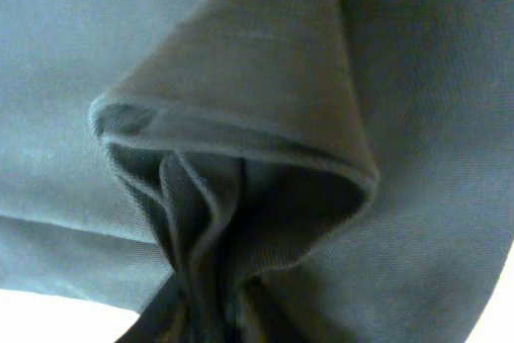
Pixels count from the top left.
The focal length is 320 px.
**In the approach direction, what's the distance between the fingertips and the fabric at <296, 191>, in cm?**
1.6 centimetres

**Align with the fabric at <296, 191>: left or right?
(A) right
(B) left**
(A) right

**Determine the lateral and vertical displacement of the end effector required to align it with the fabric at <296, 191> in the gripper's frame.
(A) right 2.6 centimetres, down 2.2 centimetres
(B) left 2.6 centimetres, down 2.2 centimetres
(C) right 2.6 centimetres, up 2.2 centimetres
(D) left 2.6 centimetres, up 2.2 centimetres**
(C) right 2.6 centimetres, up 2.2 centimetres

